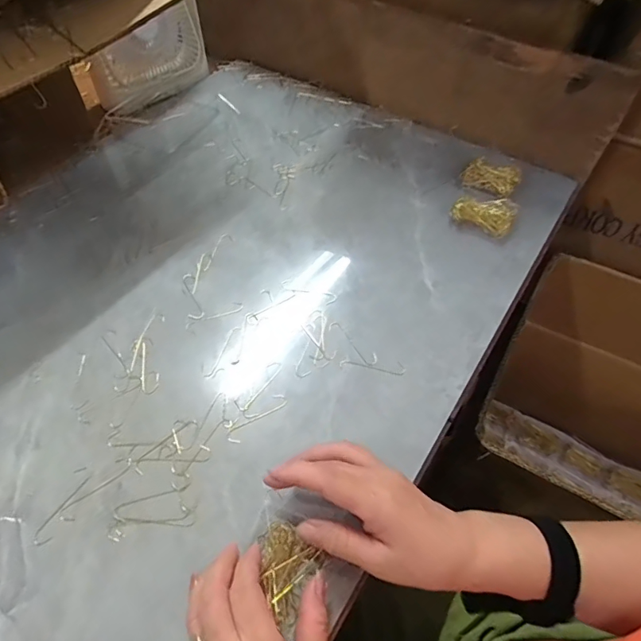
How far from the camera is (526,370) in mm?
861

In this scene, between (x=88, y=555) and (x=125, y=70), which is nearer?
(x=88, y=555)

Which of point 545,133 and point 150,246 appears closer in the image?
point 150,246

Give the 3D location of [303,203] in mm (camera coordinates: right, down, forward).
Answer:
(-22, -152, 601)

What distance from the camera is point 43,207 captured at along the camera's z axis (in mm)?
591

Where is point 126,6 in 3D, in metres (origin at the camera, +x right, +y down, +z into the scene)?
(-0.193, -0.312, 0.460)

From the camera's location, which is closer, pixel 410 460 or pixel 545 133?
pixel 410 460

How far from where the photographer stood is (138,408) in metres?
0.425

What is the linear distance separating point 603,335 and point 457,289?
37.7 cm

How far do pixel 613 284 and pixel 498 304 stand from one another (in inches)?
10.00

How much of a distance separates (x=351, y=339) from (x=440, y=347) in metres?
0.091

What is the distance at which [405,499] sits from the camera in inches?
12.55

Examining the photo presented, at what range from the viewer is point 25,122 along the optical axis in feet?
2.303

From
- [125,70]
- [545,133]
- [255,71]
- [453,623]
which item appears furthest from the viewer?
[255,71]

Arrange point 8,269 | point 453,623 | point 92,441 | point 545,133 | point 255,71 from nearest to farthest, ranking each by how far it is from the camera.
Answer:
point 92,441
point 453,623
point 8,269
point 545,133
point 255,71

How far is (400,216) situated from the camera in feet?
1.941

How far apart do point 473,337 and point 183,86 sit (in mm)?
643

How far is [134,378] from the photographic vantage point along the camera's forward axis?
0.443m

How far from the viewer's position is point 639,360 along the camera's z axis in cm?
73.1

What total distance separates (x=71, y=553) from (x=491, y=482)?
41.0 cm

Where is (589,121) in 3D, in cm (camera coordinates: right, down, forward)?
(34.1, -25.2, 58.6)

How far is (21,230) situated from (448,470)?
23.12 inches

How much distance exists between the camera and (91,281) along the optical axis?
1.694ft
